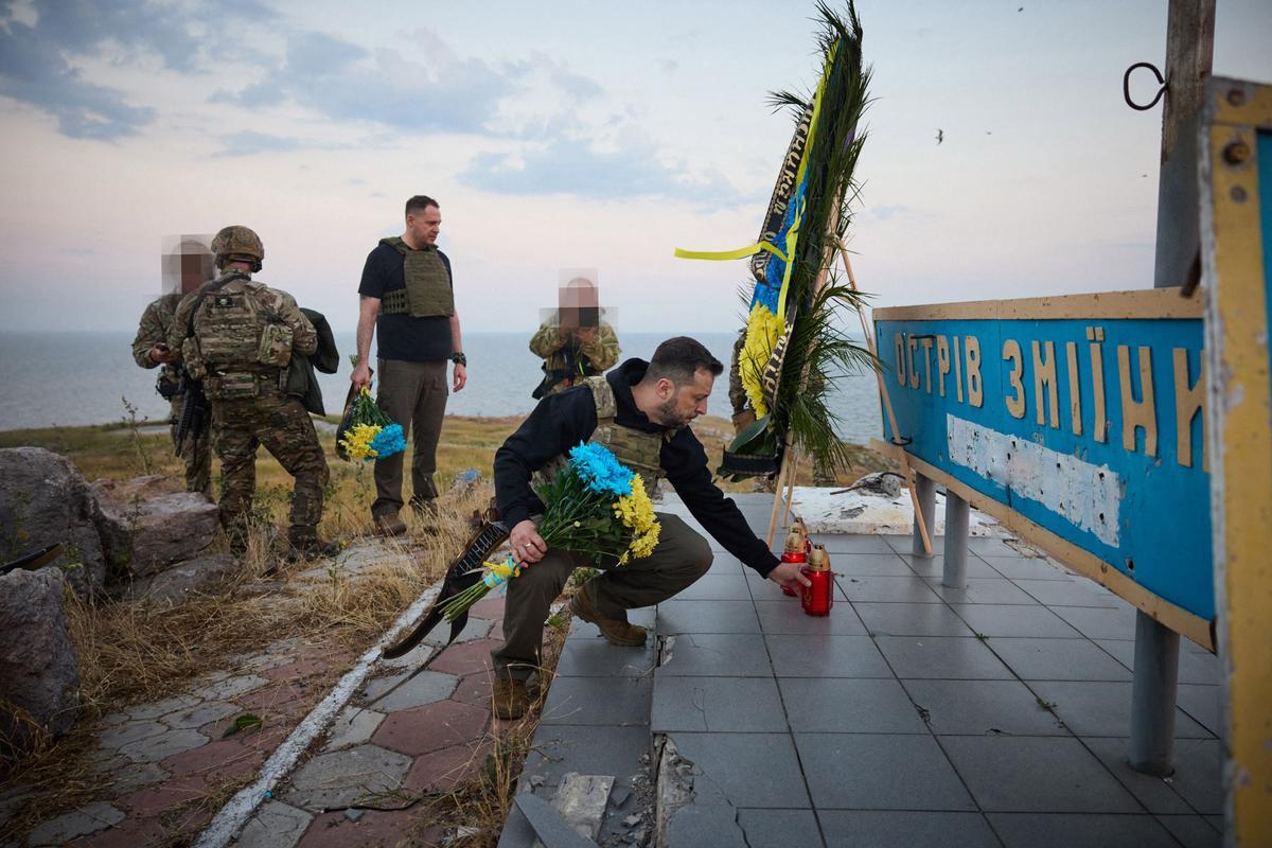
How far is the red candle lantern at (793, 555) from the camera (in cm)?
407.8
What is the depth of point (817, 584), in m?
4.008
